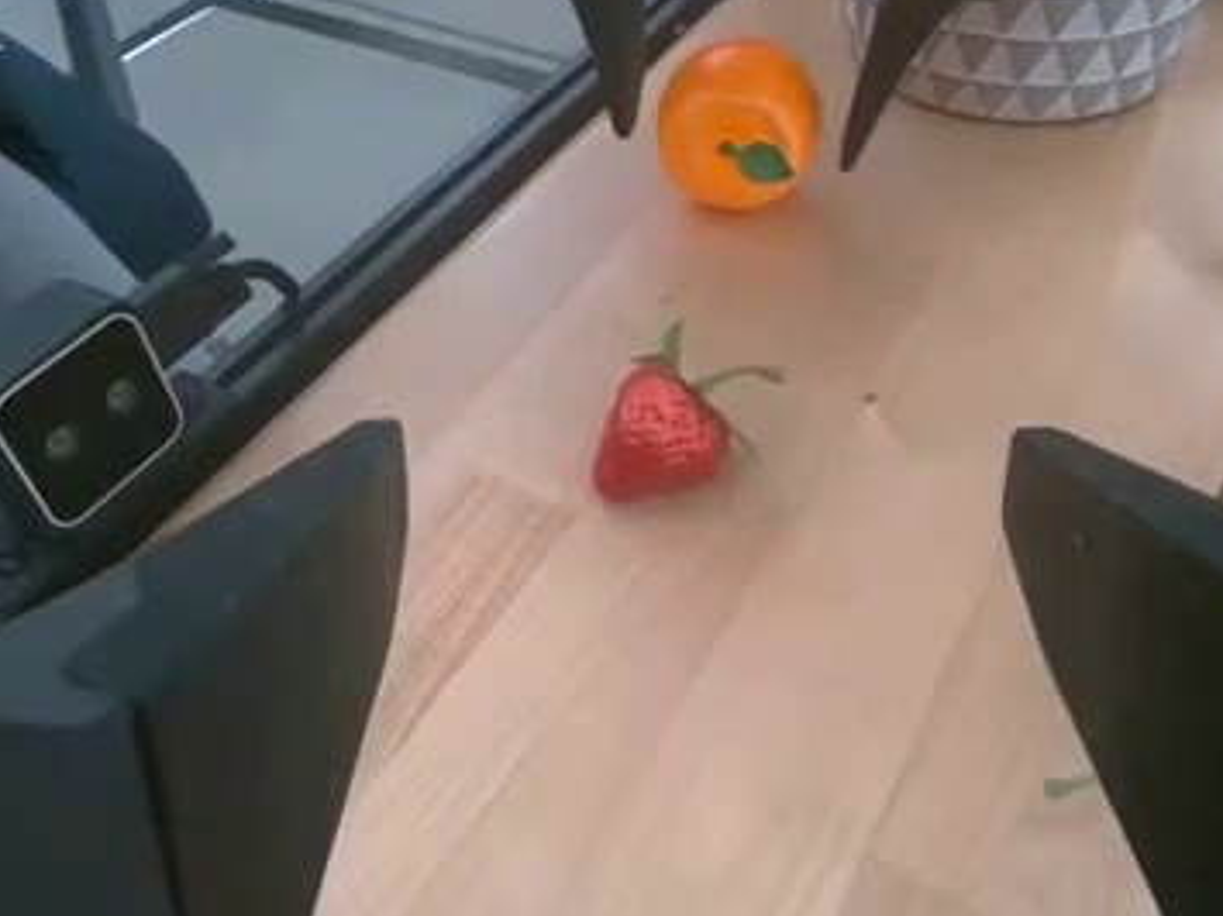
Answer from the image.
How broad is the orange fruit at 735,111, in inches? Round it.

That'd be about 2 in.

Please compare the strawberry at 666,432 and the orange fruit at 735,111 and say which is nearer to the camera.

Closer: the strawberry

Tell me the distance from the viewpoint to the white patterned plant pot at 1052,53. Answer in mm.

That's 379 mm.

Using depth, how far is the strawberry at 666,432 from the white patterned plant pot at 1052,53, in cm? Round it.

~21 cm

